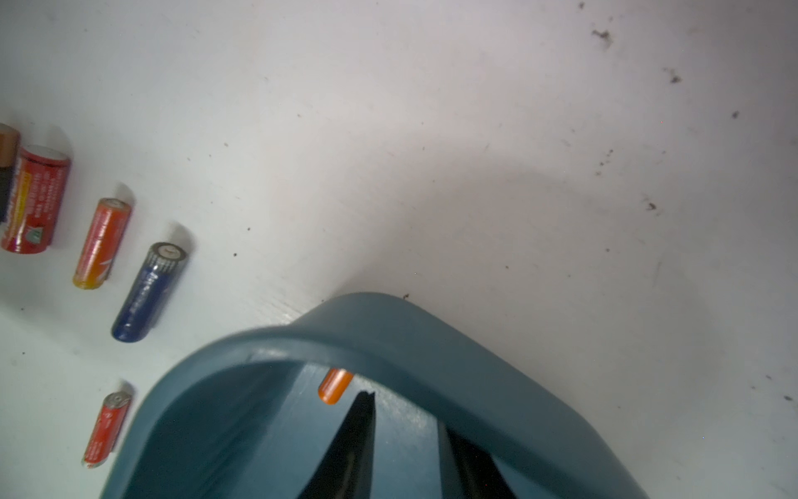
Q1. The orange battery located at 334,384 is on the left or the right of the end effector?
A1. left

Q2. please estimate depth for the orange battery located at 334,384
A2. around 4.7 inches

